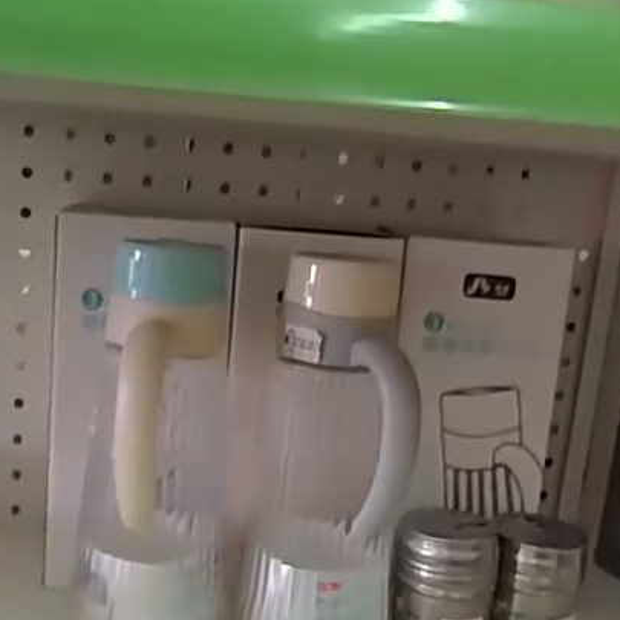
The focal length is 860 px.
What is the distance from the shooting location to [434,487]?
1.624ft

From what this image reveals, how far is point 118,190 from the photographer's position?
0.55 metres

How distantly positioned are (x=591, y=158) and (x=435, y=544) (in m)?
0.29

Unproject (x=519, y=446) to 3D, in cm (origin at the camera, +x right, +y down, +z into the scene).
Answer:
(12.0, 7.9, 50.2)

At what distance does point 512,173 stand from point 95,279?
0.29 meters

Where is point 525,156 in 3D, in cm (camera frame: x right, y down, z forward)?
(14.1, -10.0, 58.4)

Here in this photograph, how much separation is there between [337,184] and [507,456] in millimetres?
205

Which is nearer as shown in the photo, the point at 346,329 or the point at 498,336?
the point at 346,329

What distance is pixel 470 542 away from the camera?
43.2 centimetres

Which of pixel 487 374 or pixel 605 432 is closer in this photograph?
pixel 487 374

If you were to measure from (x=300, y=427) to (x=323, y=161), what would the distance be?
20.4 cm

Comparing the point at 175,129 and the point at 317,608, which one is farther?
the point at 175,129

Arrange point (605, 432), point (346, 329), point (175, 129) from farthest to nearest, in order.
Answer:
point (605, 432) > point (175, 129) > point (346, 329)

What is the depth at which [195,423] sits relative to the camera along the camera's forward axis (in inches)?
17.56

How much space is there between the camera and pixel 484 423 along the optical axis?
49.9 centimetres

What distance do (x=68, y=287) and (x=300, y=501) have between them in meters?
0.17

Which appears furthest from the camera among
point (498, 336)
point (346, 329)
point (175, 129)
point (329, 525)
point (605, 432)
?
point (605, 432)

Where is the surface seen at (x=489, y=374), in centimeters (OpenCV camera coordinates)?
(10.1, 3.7, 49.6)

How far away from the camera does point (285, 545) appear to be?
0.44 m

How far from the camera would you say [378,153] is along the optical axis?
0.57m

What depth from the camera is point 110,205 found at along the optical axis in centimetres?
54.5

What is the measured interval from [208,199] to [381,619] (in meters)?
0.28

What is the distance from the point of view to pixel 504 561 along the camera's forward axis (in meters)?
0.45
